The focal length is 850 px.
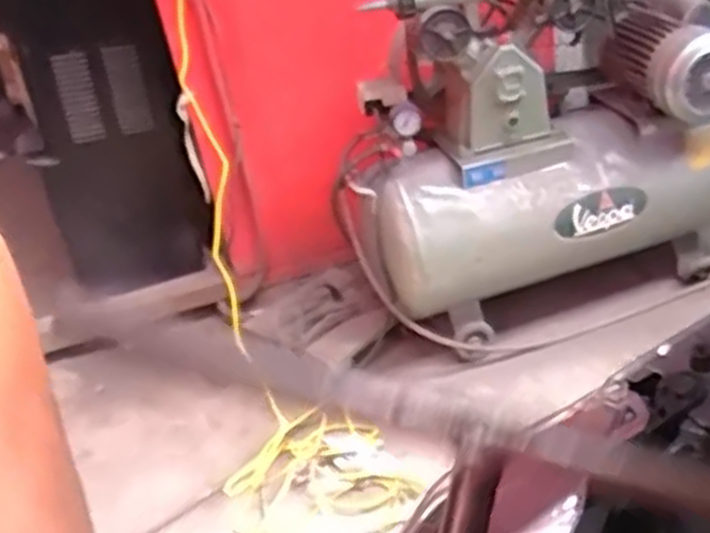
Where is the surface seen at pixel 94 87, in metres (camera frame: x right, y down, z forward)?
(-0.510, -0.360, 1.788)

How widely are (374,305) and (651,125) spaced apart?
0.69 m

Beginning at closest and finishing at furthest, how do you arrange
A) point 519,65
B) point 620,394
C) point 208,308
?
point 620,394
point 519,65
point 208,308

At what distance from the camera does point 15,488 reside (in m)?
0.31

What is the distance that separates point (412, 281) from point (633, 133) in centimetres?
53.0

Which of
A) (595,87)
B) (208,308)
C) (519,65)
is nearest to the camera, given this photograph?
(519,65)

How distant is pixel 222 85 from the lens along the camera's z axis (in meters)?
1.75

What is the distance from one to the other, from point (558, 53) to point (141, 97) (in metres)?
0.89

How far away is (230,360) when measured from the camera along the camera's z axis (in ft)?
6.23

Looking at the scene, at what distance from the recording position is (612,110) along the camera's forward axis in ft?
5.48

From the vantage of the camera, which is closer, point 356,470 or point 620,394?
point 620,394

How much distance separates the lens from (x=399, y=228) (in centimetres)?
163.0

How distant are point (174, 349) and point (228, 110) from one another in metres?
0.56

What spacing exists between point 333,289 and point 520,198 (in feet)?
1.56

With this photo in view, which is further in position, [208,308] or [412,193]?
[208,308]

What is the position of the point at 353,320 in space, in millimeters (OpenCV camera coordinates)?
(3, 112, 1821)

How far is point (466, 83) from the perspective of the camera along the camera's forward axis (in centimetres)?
158.1

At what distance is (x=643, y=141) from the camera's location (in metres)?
1.61

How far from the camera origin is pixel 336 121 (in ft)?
5.50

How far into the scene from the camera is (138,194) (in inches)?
78.53

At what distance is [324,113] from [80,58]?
492mm

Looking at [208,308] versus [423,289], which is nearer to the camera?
[423,289]

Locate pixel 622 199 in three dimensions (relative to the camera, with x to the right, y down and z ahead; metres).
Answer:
(0.529, -0.133, 1.622)
